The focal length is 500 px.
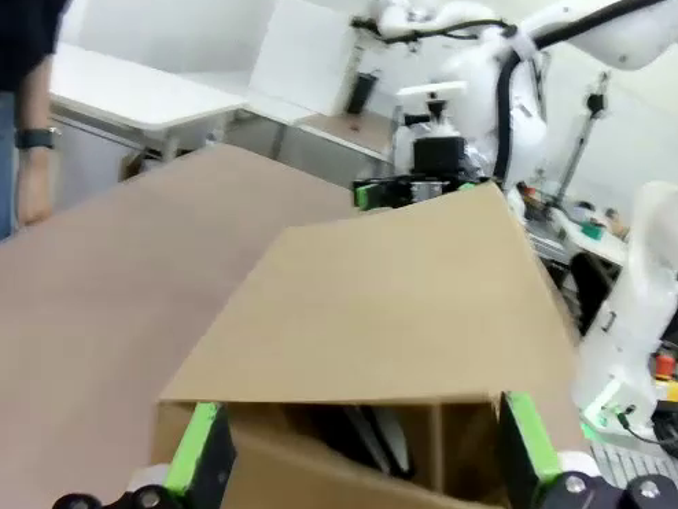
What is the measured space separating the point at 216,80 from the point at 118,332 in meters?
2.13

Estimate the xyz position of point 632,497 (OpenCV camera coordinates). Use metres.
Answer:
(0.062, 0.051, 0.083)

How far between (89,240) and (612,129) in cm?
341.8

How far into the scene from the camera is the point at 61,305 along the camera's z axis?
13.90 inches

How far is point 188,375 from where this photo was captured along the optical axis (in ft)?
0.75

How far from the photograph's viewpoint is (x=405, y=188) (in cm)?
50.2

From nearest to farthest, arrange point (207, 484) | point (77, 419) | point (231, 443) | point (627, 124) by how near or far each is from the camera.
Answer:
point (207, 484), point (231, 443), point (77, 419), point (627, 124)

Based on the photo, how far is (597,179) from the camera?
3.14 m

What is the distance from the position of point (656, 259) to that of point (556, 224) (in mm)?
1333

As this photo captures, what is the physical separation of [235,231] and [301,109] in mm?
1568

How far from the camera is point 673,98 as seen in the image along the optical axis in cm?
280.7

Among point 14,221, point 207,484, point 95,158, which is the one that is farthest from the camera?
point 95,158

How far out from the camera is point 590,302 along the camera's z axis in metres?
1.92

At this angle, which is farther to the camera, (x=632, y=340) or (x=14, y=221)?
(x=632, y=340)

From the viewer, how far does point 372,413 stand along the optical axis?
32.8cm

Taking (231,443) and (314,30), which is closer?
(231,443)

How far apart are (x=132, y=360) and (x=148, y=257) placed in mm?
152

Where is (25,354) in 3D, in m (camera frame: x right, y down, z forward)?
(-0.219, 0.070, 0.295)

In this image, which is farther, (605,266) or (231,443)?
(605,266)

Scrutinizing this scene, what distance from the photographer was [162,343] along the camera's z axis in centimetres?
36.5

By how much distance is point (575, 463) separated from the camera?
10.0cm

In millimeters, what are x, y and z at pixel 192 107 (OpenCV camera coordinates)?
(-345, -348, 1108)

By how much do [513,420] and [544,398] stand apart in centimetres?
41.1
